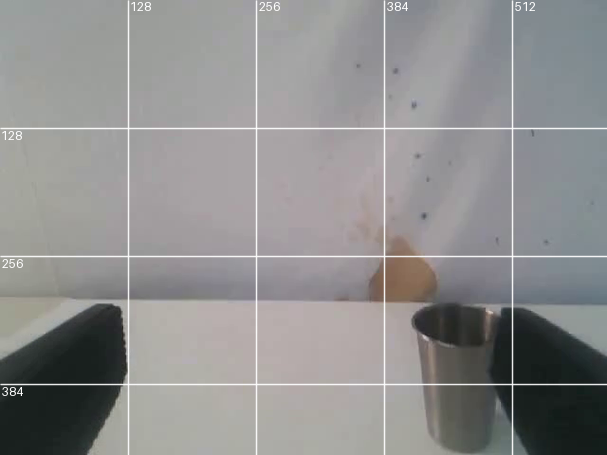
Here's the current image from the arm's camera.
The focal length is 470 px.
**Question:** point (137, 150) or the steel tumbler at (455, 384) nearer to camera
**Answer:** the steel tumbler at (455, 384)

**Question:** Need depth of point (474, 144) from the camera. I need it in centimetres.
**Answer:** around 73.0 centimetres

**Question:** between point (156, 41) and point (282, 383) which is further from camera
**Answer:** point (156, 41)

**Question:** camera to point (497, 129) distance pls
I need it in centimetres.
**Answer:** around 71.8 centimetres

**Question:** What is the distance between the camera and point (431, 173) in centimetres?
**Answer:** around 75.4 centimetres

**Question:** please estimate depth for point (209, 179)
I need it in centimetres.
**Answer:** around 81.5 centimetres

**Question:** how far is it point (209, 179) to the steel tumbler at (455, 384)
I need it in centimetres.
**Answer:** around 53.5 centimetres

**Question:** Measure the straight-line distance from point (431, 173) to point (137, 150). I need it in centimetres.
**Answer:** around 50.0 centimetres

